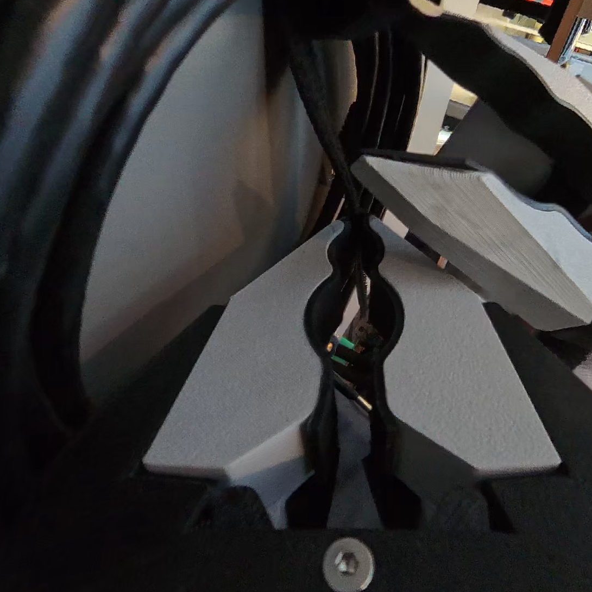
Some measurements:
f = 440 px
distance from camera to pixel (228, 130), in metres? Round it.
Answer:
In camera coordinates, pixel (228, 130) has a depth of 0.11 m.
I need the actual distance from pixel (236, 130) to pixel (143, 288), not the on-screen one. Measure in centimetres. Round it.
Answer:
In the real scene, pixel (236, 130) and pixel (143, 288) are separated by 5 cm, point to point.
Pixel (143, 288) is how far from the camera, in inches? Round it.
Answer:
Pixel (143, 288) is at a depth of 4 in.
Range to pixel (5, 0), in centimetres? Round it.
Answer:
Pixel (5, 0) appears at a camera distance of 4 cm.
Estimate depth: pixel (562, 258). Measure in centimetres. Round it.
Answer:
Pixel (562, 258) appears at a camera distance of 9 cm.
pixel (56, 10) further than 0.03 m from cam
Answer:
yes
